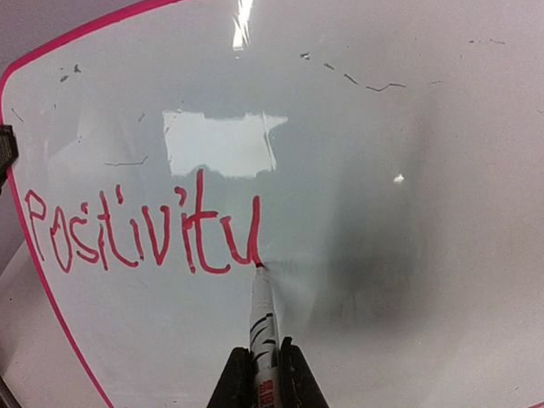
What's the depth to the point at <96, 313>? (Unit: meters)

roughly 0.172 meters

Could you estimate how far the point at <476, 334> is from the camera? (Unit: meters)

roughly 0.142 meters

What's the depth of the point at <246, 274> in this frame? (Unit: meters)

roughly 0.147 meters

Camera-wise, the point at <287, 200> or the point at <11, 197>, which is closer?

the point at <287, 200>

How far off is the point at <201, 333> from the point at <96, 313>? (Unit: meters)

roughly 0.076 meters

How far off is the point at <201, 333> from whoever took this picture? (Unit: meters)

roughly 0.162 meters

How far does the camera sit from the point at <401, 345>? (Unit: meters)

roughly 0.149 meters

